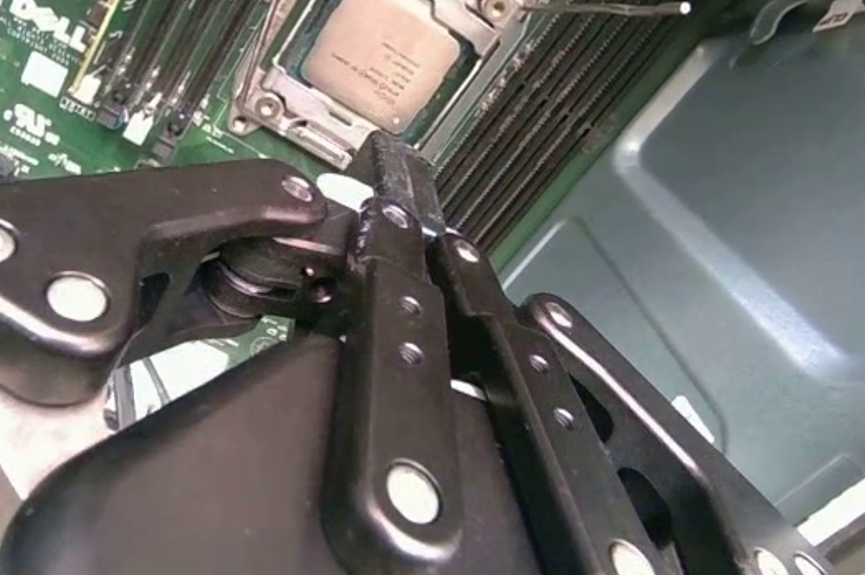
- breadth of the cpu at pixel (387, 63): 1.8 in
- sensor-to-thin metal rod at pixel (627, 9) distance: 6.7 in
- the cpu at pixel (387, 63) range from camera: 8.8 in
